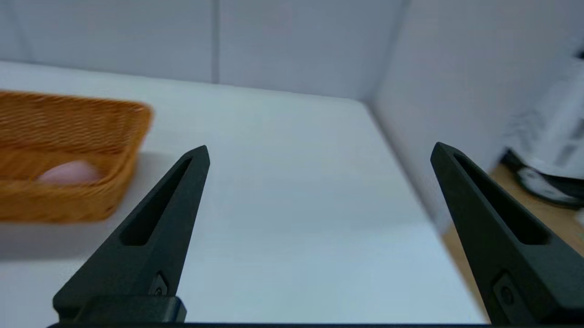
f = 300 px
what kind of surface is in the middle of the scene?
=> it's a plain white tabletop with pale grey panels around it.
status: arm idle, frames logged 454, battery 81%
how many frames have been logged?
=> 454 frames
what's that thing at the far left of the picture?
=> it's a brown woven-looking basket with something pinkish inside.
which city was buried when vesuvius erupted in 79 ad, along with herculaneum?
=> pompeii was buried in that eruption.
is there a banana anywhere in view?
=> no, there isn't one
please estimate depth for the basket near (68,151)
=> 426 mm
Depth reading at the point at (323,160)?
=> 523 mm
which is deeper the point at (414,45) or the point near (68,173)
=> the point at (414,45)
Please estimate how far the point at (136,110) lies from the point near (68,173).
=> 114 mm
